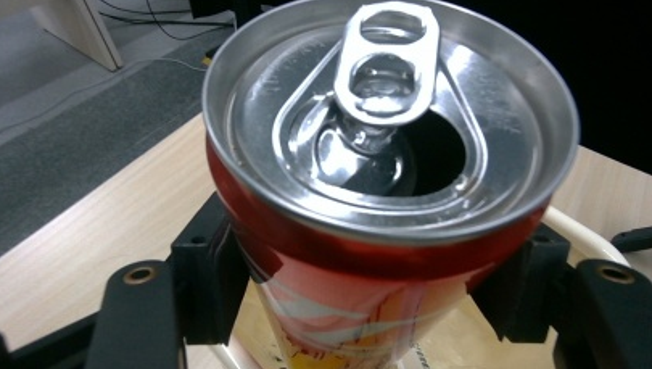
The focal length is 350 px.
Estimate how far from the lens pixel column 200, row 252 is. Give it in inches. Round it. 3 inches.
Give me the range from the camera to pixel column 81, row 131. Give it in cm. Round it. 126 centimetres.
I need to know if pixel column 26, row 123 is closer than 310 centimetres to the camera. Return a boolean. True
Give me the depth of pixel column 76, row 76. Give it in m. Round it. 1.43 metres.
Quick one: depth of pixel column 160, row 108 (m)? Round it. 1.33 metres.
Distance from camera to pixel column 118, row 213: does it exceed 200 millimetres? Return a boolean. True
